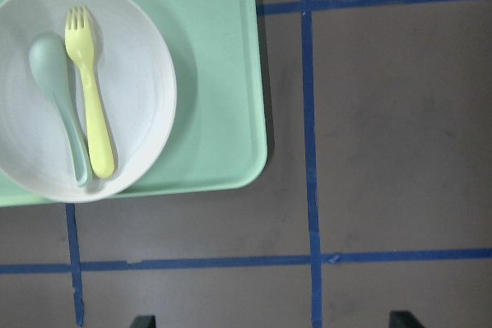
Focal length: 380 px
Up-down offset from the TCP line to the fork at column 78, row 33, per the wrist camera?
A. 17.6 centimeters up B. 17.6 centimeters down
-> A
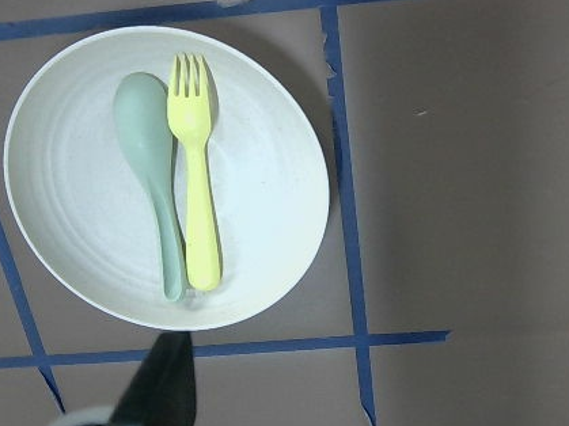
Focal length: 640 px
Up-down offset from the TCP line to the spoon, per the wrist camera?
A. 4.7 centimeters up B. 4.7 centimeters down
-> A
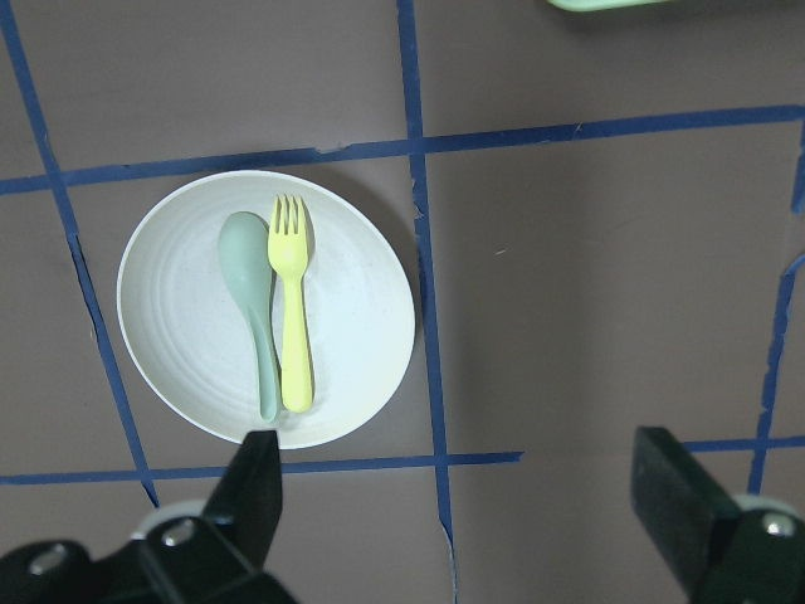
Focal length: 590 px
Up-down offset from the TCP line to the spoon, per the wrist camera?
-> 1.0 centimeters up.
